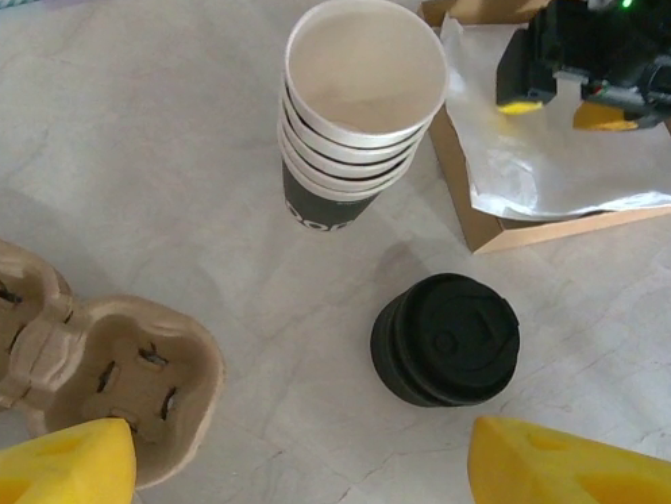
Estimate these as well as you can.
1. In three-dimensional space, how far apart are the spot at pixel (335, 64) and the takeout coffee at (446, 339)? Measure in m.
~0.19 m
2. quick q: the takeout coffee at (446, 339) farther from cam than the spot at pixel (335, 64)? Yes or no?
Yes
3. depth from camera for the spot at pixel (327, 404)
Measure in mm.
~395 mm
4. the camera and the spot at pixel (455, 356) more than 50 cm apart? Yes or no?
No
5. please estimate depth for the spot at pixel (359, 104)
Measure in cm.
~27 cm
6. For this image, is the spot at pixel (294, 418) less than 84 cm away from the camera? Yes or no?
Yes
